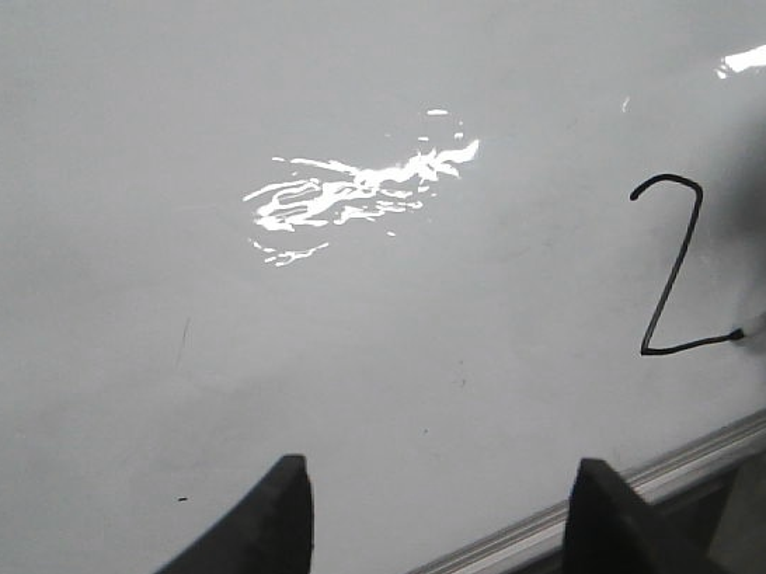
Question: pointing line of jaws within 0.023 metres of the whiteboard at x=432, y=340
(Y/N)
Answer: N

Question: How far ahead of the fingertips, in the direction they point, is the whiteboard at x=432, y=340? Tell me briefly.
Answer: The whiteboard at x=432, y=340 is 0.165 metres ahead.

